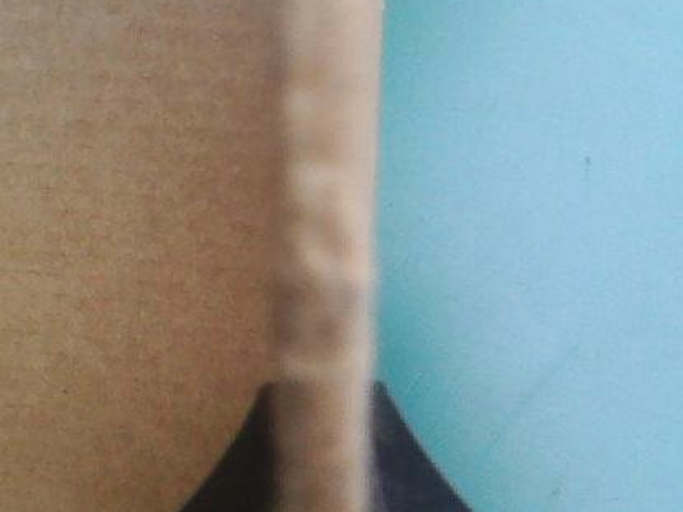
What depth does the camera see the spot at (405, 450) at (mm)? I'd estimate 97 mm.
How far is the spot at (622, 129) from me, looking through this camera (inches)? 14.7 in or so.
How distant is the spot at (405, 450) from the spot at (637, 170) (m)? Close to 0.306 m.
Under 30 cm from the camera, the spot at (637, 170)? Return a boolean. false
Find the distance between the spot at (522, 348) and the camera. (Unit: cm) About 36.2 cm.
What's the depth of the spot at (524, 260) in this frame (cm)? 36.9 cm or so.
